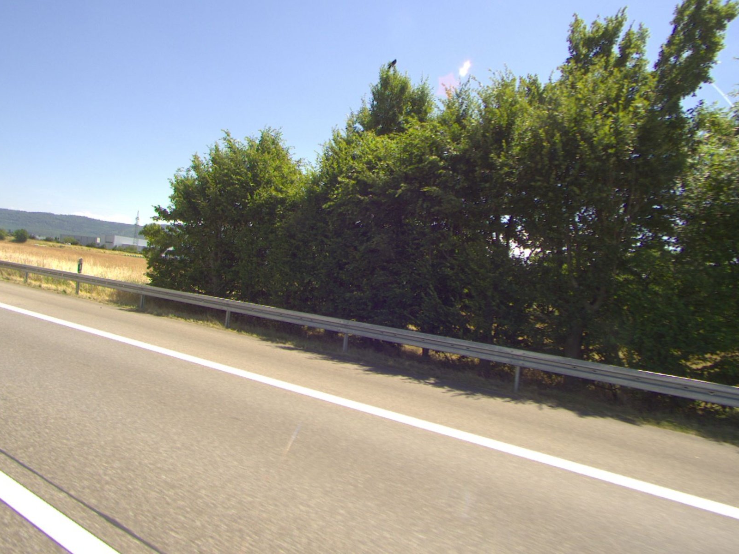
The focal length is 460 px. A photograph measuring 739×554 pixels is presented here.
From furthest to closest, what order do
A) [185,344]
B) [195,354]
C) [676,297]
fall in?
[676,297], [185,344], [195,354]

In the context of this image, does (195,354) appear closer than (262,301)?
Yes

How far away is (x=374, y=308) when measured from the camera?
1324 centimetres

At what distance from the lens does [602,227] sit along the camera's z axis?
9908 mm

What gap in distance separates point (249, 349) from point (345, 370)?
88.3 inches

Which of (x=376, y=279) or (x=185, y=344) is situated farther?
(x=376, y=279)

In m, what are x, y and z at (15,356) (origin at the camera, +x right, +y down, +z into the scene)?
(-4.90, 1.06, 6.11)

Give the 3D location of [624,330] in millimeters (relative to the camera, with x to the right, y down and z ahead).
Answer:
(5288, 1072, 9663)

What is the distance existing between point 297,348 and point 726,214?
9.40 metres

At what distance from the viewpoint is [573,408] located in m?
7.83

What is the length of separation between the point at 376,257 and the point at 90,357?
7636 millimetres

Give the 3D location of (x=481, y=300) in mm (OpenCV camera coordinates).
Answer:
(2721, 548, 11236)

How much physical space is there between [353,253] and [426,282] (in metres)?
2.34

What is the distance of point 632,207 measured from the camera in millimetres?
11093

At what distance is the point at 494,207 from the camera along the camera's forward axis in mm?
10583

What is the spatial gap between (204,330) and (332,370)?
4758 mm

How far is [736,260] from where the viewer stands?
979cm

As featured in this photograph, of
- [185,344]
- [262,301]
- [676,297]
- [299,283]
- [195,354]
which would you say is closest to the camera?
[195,354]

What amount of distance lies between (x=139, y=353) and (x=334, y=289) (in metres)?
6.44

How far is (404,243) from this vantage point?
12.5 meters

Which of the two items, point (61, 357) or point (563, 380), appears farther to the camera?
point (563, 380)

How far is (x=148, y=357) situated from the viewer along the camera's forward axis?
7.20 m

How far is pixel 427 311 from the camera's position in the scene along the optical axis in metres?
11.4
